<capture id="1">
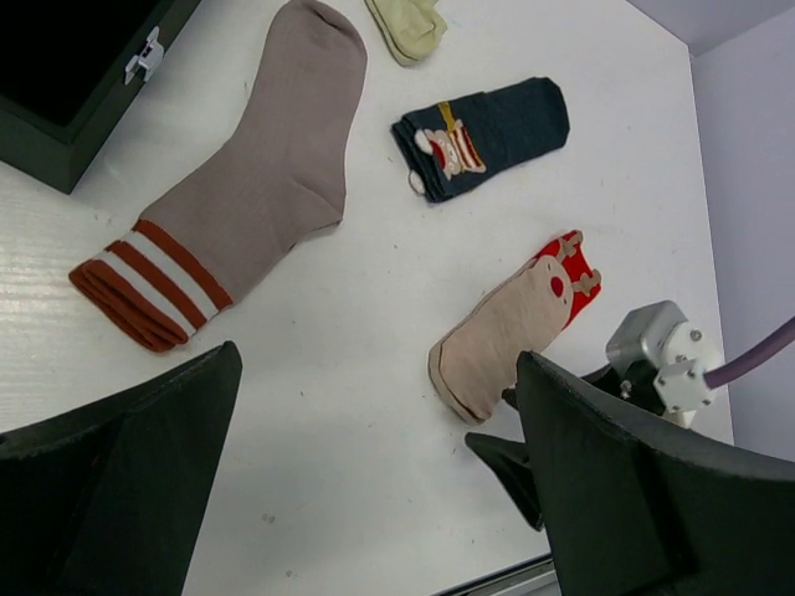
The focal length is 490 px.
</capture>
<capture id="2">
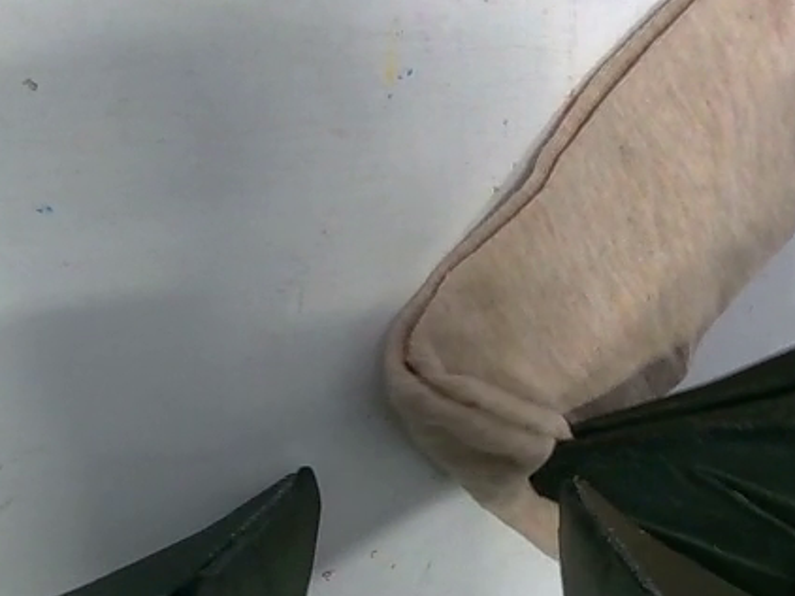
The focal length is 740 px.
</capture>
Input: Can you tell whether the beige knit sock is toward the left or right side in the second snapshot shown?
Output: right
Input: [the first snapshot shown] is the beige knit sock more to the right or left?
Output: left
